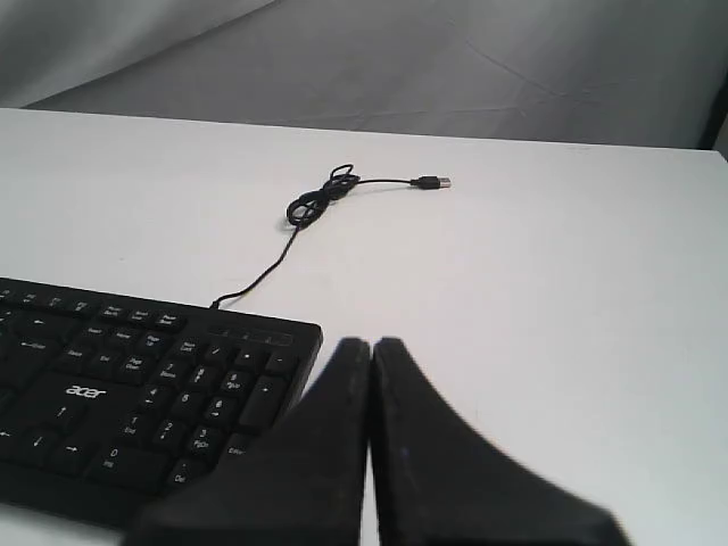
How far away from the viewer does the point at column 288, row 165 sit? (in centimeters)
60.2cm.
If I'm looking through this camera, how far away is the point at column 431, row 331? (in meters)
0.388m.
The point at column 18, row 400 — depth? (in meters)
0.305m.
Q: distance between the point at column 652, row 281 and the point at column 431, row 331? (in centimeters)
18.5cm.
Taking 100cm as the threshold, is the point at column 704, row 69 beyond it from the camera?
No.
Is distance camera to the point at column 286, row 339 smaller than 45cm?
Yes.
